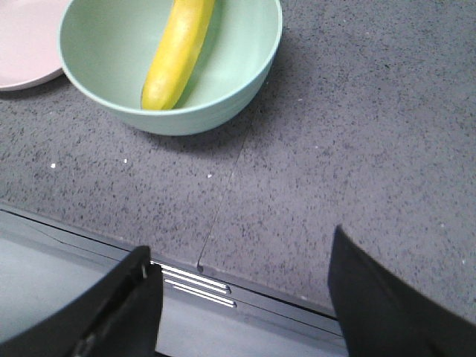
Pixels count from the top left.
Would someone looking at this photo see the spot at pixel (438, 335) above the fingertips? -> No.
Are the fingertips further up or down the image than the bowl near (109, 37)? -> Down.
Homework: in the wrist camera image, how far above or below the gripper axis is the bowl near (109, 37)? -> 6.5 cm up.
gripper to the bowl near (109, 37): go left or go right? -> Left.
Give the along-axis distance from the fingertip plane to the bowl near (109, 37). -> 29.4 cm.
